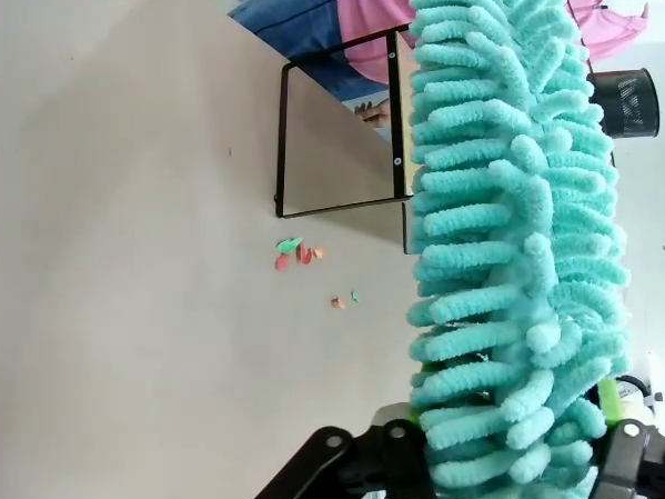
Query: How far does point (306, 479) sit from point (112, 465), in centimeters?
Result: About 31.7 cm
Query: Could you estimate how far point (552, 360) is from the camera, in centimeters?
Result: About 9.0 cm
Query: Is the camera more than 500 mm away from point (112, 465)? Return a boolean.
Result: False
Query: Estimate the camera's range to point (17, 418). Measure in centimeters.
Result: About 21.3 cm
